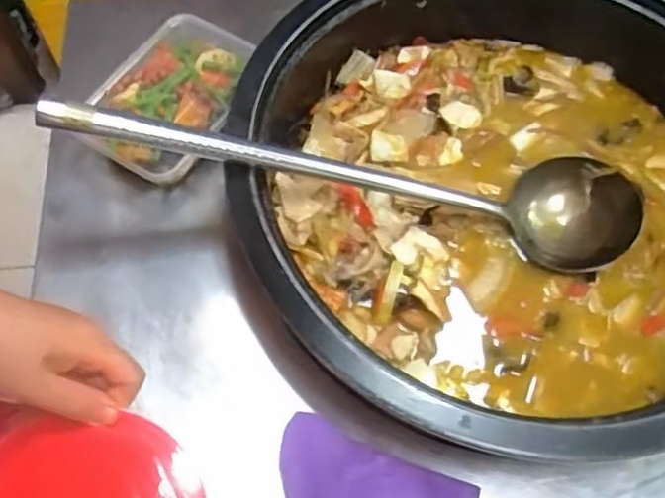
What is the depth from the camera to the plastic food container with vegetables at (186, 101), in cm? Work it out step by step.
Opposite edges: (213, 23), (118, 165)
Physical size across the view ≈ 16.0 cm
Apparent size = sqrt((213 - 118)^2 + (165 - 23)^2) = 171 px
Focal length ≈ 690 px
Distance = focal length * physical size / apparent size = 690 * 16.0 / 171 = 64.6 cm
